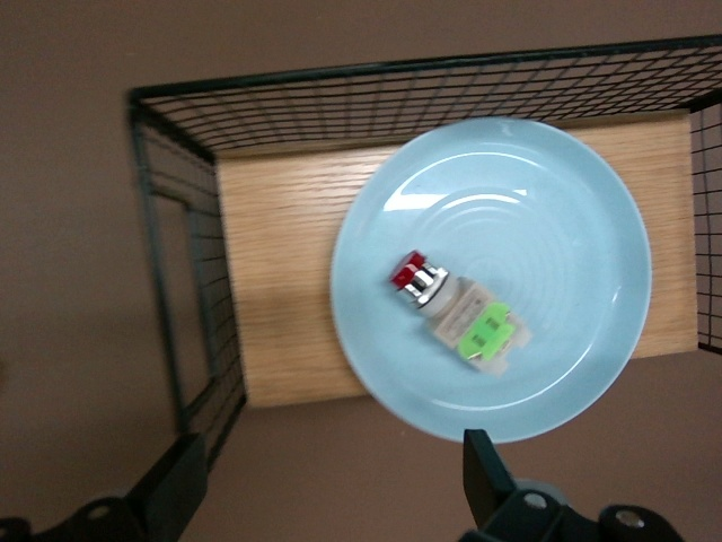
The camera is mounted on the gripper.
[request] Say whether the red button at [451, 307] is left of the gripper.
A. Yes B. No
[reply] B. No
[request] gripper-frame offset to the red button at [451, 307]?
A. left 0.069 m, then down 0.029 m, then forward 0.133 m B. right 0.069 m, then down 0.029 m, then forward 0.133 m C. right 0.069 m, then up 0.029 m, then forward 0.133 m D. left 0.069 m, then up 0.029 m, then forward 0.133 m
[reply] C. right 0.069 m, then up 0.029 m, then forward 0.133 m
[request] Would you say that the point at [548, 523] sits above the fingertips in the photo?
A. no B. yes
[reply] A. no
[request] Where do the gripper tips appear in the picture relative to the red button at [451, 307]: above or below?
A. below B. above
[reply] A. below
